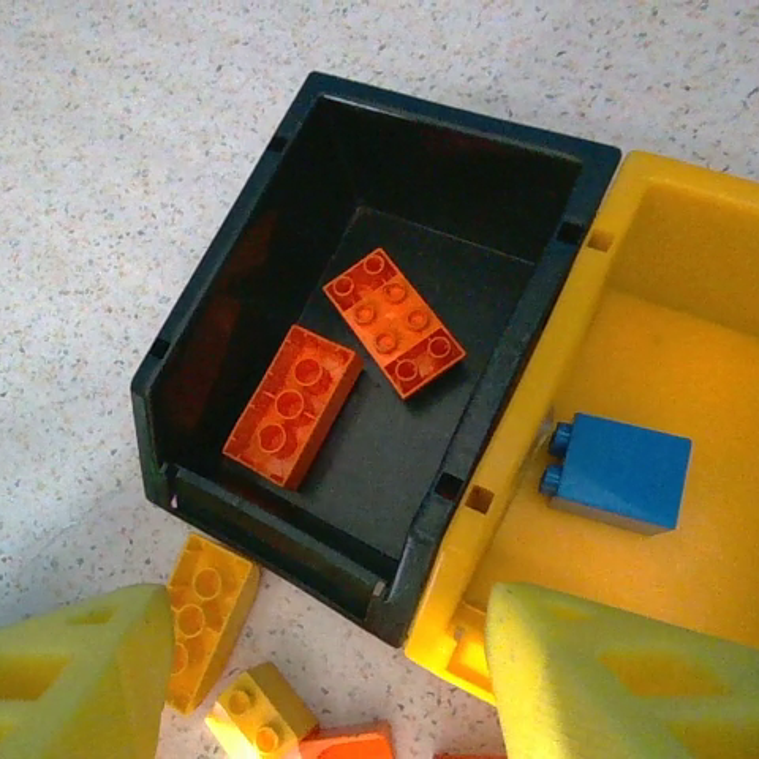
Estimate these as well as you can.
> For a robot that picked up the black plastic bin located at <192, 404>, which way would it carry it to reach the yellow plastic bin located at <696, 222>, left or right in the frame?
Right
> Which way in the image, up or down, should the robot move the black plastic bin located at <192, 404> to put it at the yellow plastic bin located at <696, 222>?
Up
> If we drive the gripper forward 8 inches, do the fingertips stop short of the point where they'd be even with the black plastic bin located at <192, 404>? Return a boolean.
False
